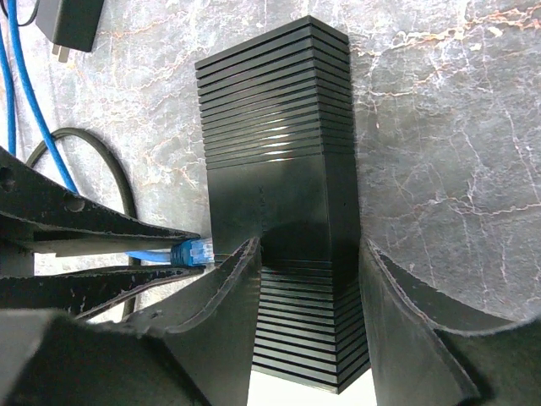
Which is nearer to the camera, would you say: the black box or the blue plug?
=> The nearer one is the black box.
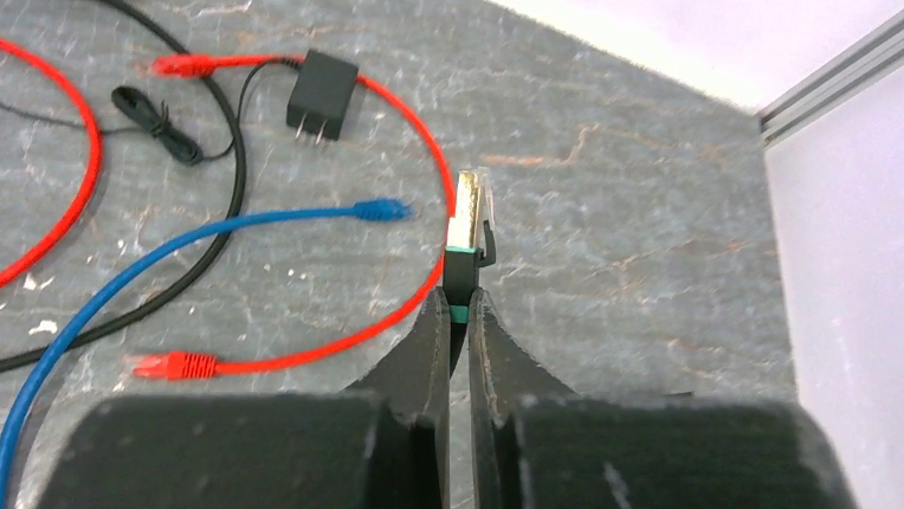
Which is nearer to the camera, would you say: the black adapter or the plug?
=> The nearer one is the plug.
